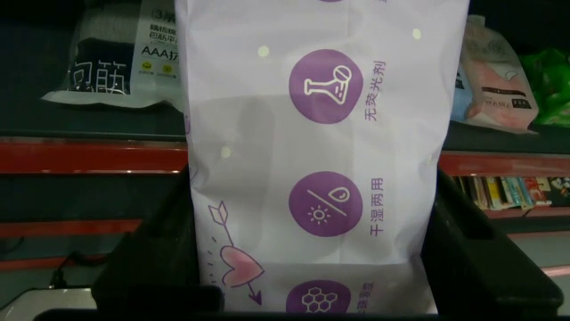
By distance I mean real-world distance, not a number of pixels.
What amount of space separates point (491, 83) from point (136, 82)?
17.98 inches

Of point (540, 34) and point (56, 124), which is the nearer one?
point (56, 124)

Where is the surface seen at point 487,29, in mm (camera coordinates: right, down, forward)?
(327, -208, 457)

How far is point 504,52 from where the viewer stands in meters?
0.439

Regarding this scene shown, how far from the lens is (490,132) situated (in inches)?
16.70

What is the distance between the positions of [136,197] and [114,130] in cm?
42.3

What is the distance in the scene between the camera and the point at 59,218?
0.633 meters

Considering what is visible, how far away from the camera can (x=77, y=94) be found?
0.280 metres

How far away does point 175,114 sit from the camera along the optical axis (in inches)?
12.79

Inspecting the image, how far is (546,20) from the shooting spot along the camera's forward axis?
523mm

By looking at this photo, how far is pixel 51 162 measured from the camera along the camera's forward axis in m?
0.304

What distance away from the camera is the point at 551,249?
1270 millimetres

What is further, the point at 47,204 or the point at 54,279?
the point at 54,279

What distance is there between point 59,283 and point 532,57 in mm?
1314

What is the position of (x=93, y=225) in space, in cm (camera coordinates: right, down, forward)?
(-42.1, 14.4, 64.9)

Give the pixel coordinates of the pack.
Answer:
(321,152)

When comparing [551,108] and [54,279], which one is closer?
[551,108]

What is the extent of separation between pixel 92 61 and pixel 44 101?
0.242 feet
